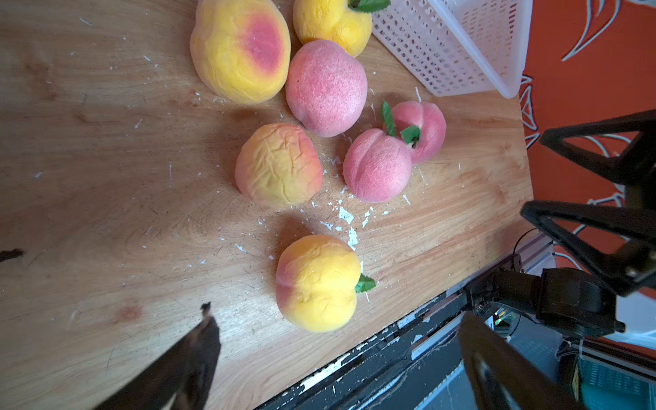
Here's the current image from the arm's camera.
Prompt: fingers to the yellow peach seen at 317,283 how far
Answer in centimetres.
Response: 8.6

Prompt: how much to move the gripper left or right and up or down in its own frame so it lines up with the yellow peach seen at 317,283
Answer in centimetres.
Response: left: 1.1 / down: 4.9

